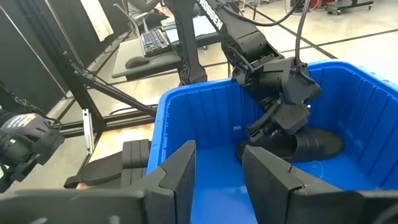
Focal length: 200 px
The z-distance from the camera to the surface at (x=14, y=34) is 235 centimetres.
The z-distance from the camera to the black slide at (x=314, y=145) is 47 centimetres.
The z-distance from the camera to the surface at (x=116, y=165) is 55 centimetres.
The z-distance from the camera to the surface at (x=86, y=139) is 66 centimetres.
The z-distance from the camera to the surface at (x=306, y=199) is 5 centimetres.
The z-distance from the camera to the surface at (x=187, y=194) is 8 centimetres.
